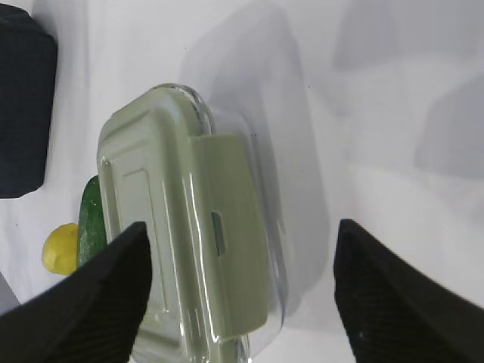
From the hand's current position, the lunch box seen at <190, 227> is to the left.
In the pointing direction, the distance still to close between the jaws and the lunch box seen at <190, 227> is 5 cm.
